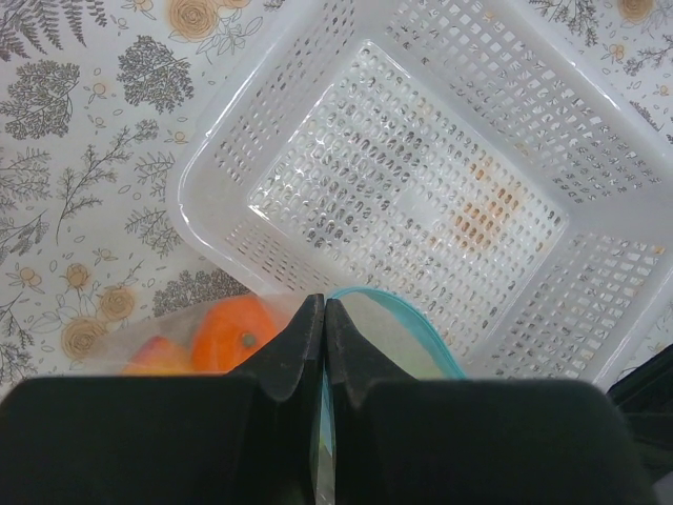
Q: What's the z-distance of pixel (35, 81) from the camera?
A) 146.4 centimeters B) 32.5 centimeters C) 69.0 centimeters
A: B
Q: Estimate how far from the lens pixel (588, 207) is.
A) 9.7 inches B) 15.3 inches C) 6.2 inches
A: B
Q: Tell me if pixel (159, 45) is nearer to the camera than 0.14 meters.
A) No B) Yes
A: A
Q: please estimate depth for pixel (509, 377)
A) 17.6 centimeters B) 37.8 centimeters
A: B
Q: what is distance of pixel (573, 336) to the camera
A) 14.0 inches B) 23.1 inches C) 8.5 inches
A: A
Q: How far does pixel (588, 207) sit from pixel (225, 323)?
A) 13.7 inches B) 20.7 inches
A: A
